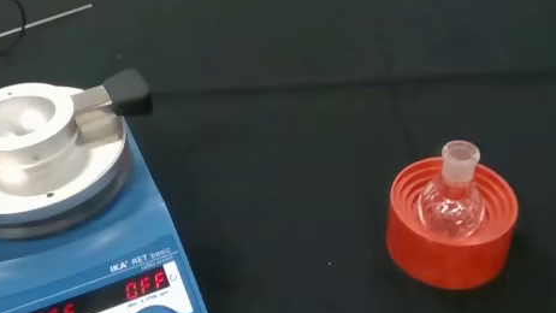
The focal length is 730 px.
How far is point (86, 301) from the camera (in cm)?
49.1
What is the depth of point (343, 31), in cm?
83.5
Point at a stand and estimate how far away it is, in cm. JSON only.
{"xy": [453, 251], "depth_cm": 53.1}
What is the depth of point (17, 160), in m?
0.508
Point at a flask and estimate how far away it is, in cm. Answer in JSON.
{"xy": [455, 195], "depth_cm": 55.0}
